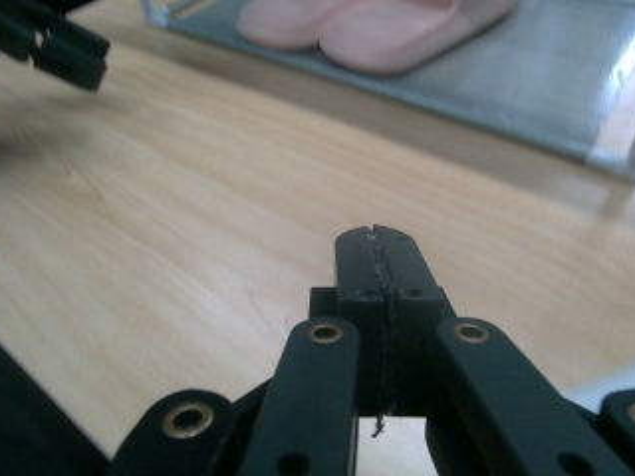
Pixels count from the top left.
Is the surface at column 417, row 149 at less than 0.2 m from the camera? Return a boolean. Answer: false
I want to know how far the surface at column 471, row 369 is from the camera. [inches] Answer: 2.4 in
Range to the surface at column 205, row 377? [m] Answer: 0.218 m
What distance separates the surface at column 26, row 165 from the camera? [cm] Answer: 33.9 cm
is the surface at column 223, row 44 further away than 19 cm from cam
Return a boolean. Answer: true
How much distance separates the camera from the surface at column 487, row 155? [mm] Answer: 300 mm
